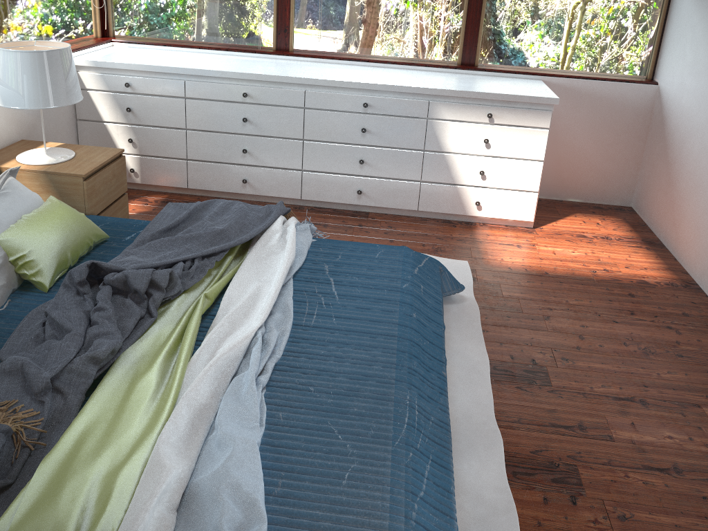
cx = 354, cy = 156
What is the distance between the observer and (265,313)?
2.17 meters

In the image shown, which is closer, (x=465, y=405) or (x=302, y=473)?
(x=302, y=473)

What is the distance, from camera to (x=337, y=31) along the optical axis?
437 centimetres

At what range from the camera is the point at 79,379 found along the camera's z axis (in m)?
1.80

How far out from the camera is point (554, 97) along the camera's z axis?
365cm

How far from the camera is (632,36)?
13.7 ft

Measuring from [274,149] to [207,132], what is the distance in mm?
451

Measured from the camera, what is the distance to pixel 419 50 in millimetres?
4349

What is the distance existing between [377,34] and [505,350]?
2461mm

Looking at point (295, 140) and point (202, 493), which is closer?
point (202, 493)

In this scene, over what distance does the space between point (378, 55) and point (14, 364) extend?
125 inches

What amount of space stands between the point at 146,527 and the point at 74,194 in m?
2.03

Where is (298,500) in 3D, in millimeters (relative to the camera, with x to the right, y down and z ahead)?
(-142, 880, 1540)

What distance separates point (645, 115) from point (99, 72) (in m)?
3.71

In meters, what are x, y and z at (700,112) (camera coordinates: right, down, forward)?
(2.02, -0.25, 3.52)

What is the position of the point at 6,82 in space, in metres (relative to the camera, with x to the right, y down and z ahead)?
(-1.67, -0.35, 2.89)

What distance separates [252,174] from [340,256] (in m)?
1.41

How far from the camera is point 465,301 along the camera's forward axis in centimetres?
303

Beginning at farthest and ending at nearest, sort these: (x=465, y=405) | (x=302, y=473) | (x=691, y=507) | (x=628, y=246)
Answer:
(x=628, y=246), (x=465, y=405), (x=691, y=507), (x=302, y=473)

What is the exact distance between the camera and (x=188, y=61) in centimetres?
404

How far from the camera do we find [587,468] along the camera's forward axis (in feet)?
6.83

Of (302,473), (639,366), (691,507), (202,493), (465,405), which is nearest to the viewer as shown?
(202,493)

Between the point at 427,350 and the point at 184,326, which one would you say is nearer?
the point at 184,326
